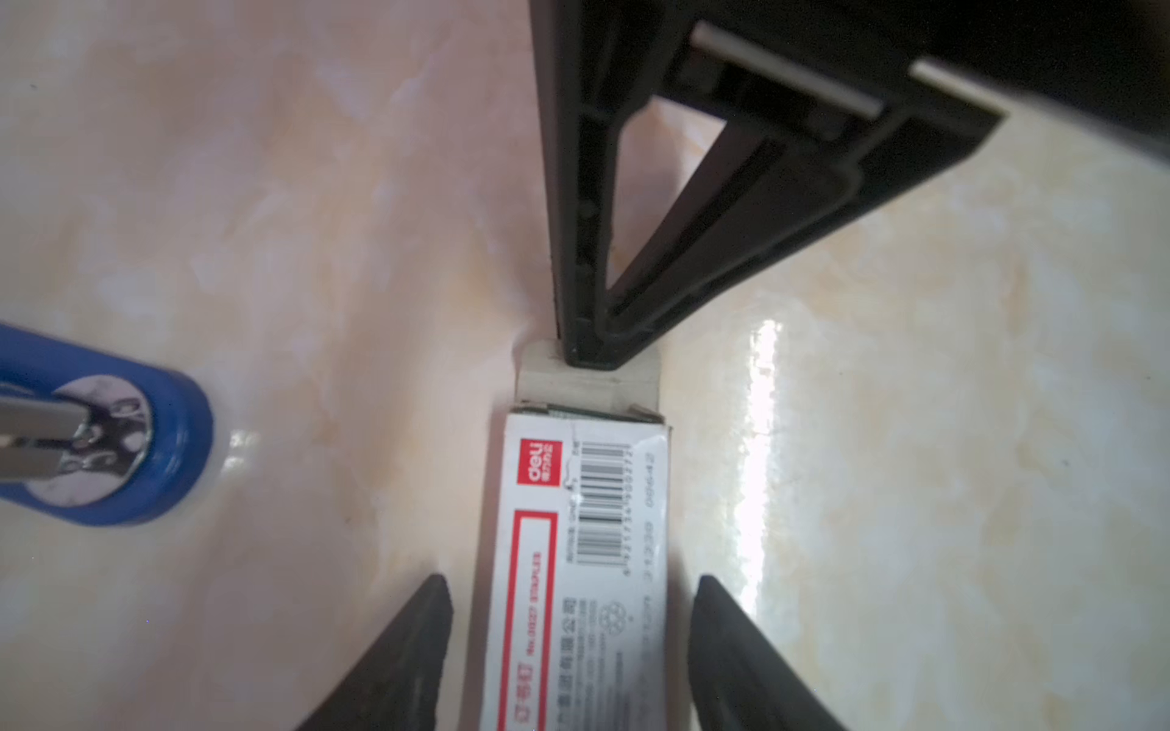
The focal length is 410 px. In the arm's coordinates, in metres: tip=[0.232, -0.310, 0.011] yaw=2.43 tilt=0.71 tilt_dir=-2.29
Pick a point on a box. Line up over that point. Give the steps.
Box: pixel (590, 505)
Where the gripper would land: (567, 600)
Error right in the image: about 0.005 m
Error up in the image: about 0.020 m
Image right, in the arm's axes = (cos(yaw), sin(yaw)) = (cos(2.43), sin(2.43)) = (-0.757, 0.653)
Image up, in the arm's axes = (-sin(yaw), cos(yaw)) = (-0.653, -0.757)
Move = error right * image right + error up * image up = 0.005 * (-0.757, 0.653) + 0.020 * (-0.653, -0.757) = (-0.017, -0.012) m
Target = tip + move = (0.232, -0.310) + (-0.017, -0.012) = (0.215, -0.322) m
Distance to move = sqrt((-0.017)^2 + (-0.012)^2) = 0.021 m
Lined up before moving (within 0.02 m)? 0.021 >= 0.02, so no
